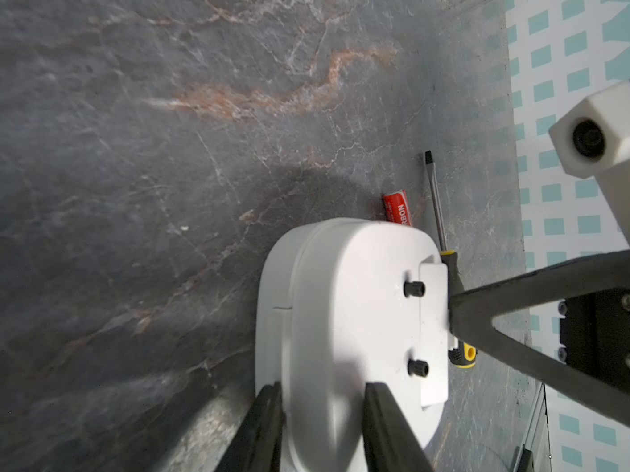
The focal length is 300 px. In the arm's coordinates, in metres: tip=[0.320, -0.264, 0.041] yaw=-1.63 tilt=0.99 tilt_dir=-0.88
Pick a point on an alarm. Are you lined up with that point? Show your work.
Alarm: at (350, 308)
Going straight down, the gripper lands at: (318, 403)
Error right in the image ≈ 0.004 m
Error up in the image ≈ 0.028 m
Image right, in the arm's axes = (cos(yaw), sin(yaw)) = (cos(-1.63), sin(-1.63)) = (-0.059, -0.998)
Image up, in the arm's axes = (-sin(yaw), cos(yaw)) = (0.998, -0.059)
Move = error right · image right + error up · image up = 0.004 · (-0.059, -0.998) + 0.028 · (0.998, -0.059) = (0.028, -0.006) m
Target = tip + move = (0.320, -0.264) + (0.028, -0.006) = (0.348, -0.270) m
Distance to move = √(0.028² + (-0.006)²) = 0.029 m
Lined up (within 0.02 m)? 0.029 ≥ 0.02, so no
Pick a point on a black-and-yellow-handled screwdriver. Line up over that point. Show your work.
Black-and-yellow-handled screwdriver: at (435, 202)
Going straight down, the gripper lands at: (318, 403)
Error right in the image ≈ 0.158 m
Error up in the image ≈ 0.092 m
Image right, in the arm's axes = (cos(yaw), sin(yaw)) = (cos(-1.63), sin(-1.63)) = (-0.059, -0.998)
Image up, in the arm's axes = (-sin(yaw), cos(yaw)) = (0.998, -0.059)
Move = error right · image right + error up · image up = 0.158 · (-0.059, -0.998) + 0.092 · (0.998, -0.059) = (0.082, -0.163) m
Target = tip + move = (0.320, -0.264) + (0.082, -0.163) = (0.402, -0.427) m
Distance to move = √(0.082² + (-0.163)²) = 0.182 m
Already lined up (within 0.02 m)? 0.182 ≥ 0.02, so no
